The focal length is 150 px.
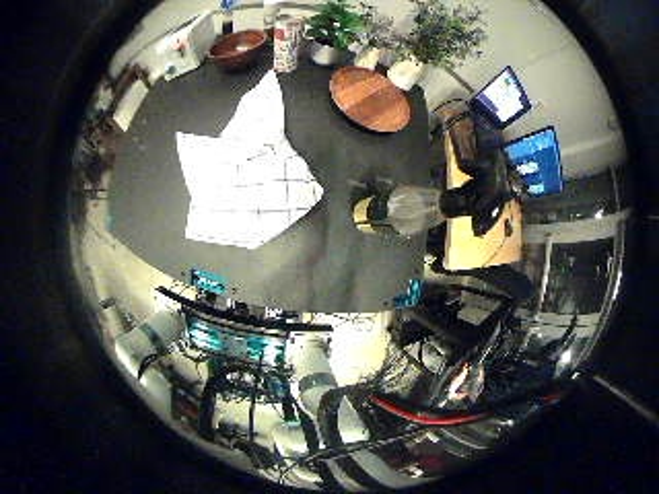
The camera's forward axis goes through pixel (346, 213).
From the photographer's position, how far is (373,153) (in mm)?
416

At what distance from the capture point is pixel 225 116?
0.937ft

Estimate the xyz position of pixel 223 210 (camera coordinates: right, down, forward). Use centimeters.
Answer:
(-26.2, 0.2, 25.6)

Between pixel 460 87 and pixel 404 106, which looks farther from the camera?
pixel 460 87

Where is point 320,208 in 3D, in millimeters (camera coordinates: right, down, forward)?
(-73, -3, 349)

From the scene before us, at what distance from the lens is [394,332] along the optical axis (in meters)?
1.193

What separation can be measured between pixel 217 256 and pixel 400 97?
2.253 ft

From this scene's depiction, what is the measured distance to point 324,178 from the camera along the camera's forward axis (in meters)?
0.361

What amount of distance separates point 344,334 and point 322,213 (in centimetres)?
154.3

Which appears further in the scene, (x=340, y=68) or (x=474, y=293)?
(x=474, y=293)

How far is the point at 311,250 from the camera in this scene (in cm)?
33.3

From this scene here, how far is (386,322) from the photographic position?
4.741ft

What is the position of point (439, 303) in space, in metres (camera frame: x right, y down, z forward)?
(0.977, 1.044, 1.409)

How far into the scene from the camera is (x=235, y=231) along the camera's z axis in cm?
25.4

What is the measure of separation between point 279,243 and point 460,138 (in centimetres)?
85.9

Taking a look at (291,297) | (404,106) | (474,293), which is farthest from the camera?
(474,293)

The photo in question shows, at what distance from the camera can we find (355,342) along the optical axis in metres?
1.294

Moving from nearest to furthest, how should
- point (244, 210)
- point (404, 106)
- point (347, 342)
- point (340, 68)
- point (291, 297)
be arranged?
point (244, 210), point (291, 297), point (340, 68), point (404, 106), point (347, 342)

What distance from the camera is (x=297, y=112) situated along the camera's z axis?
1.166 feet

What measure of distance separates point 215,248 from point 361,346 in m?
1.783

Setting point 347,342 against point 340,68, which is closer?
point 340,68

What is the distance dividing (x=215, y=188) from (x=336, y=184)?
0.278 meters

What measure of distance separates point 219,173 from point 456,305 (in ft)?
7.251
